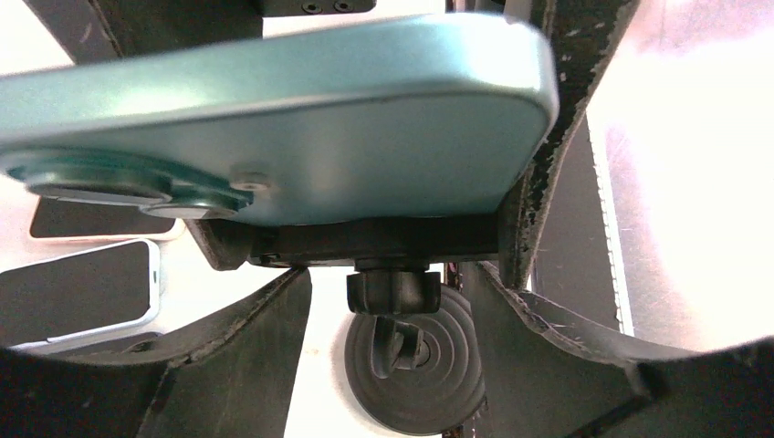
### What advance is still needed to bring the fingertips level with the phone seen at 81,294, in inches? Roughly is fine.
Approximately 3 inches.

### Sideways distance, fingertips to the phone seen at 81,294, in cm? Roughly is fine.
For the phone seen at 81,294: 26 centimetres left.

